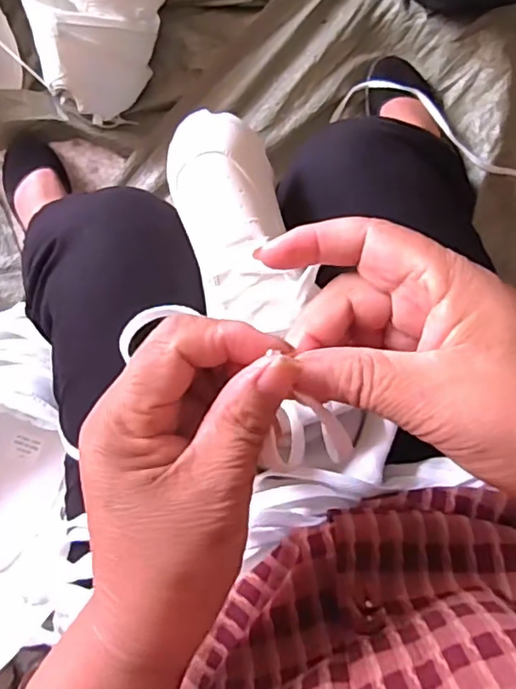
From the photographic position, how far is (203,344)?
22.5 cm

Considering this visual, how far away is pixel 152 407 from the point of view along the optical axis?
0.219m

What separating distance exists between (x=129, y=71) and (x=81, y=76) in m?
0.074

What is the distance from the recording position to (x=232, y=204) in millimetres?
325

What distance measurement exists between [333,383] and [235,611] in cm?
14.8

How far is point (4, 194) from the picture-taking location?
799 millimetres

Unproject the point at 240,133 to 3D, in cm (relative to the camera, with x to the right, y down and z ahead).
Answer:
(-1.1, -13.1, 33.7)

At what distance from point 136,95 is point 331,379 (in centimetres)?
69.1

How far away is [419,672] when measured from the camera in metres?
0.228

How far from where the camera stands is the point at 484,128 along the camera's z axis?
0.774 m

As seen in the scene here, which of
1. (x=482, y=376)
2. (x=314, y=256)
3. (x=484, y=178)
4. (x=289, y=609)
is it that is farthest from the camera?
(x=484, y=178)

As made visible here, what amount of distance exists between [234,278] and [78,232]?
114 mm

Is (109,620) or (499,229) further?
(499,229)

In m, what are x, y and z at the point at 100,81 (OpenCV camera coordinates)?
(-0.212, -0.357, 0.723)

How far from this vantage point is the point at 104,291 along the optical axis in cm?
35.0

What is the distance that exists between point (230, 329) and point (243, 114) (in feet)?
2.138

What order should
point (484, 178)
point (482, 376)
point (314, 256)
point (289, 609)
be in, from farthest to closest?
point (484, 178) > point (289, 609) > point (314, 256) > point (482, 376)

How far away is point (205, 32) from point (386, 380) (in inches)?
29.70

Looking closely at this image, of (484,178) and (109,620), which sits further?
(484,178)

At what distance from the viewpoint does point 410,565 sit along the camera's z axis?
297 mm

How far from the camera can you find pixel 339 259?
241mm

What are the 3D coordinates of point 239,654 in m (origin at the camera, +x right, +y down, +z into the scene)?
(-0.010, 0.135, 0.283)

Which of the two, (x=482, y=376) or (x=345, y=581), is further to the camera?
(x=345, y=581)
